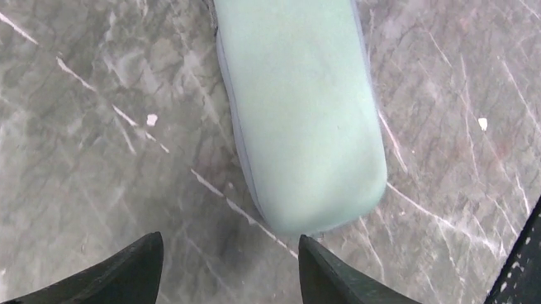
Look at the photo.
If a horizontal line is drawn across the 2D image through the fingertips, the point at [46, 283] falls below it.
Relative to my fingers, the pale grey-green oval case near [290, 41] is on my right.
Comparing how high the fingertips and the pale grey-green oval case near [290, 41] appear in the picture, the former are lower.
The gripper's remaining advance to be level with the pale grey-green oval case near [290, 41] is 8.8 centimetres.
